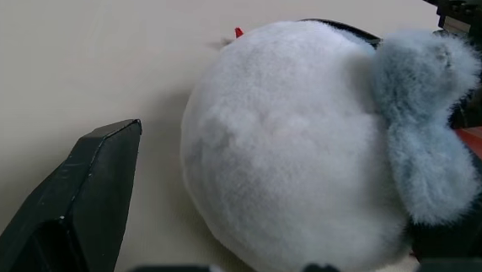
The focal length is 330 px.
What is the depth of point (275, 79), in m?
0.083
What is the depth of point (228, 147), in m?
0.079
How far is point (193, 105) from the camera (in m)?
0.094
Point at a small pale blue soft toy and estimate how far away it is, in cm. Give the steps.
Pixel: (319, 145)
Opposite edges: (181, 149), (468, 153)
Span in pixels = √((468 − 181)² + (153 − 149)²) = 287 px
True span ≈ 6.5 cm
Depth = focal length × true span ÷ span in pixels = 330 × 6.5 ÷ 287 = 7.5 cm
